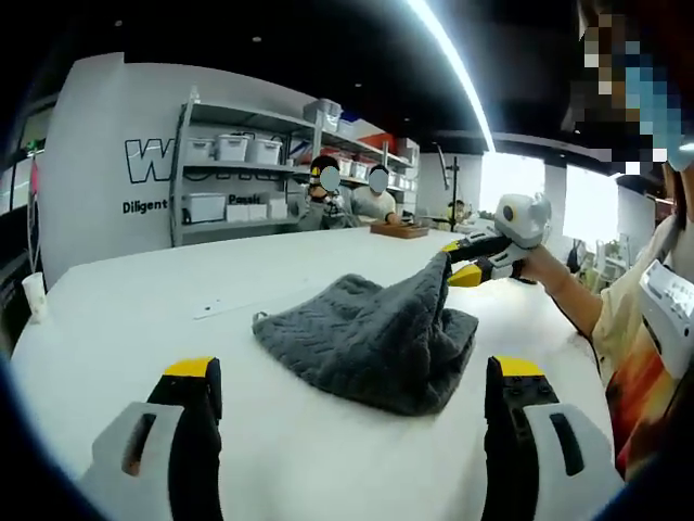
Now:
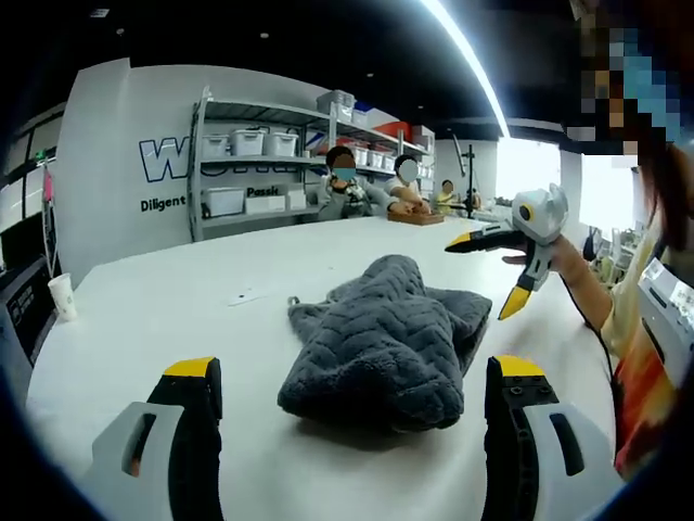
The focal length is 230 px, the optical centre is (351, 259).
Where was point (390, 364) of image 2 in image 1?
moved
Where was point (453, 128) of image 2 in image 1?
[439, 141]
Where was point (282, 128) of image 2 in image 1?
[267, 135]
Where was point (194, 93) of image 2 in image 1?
[182, 95]
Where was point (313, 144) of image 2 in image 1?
[297, 153]
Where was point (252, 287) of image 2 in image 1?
[221, 298]
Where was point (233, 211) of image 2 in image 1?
[214, 217]
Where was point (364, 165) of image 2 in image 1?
[348, 176]
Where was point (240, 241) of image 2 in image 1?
[215, 249]
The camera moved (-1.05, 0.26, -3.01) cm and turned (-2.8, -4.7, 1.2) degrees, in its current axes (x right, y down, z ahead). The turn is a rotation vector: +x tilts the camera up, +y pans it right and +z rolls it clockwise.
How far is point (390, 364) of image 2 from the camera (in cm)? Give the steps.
Same point in image 1: it moved, so can't triangulate
Depth ≈ 12.9 cm
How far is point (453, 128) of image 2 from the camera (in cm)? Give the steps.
Same point in image 1: (439, 141)
Lens distortion: too large to triangulate
Depth ≈ 466.9 cm
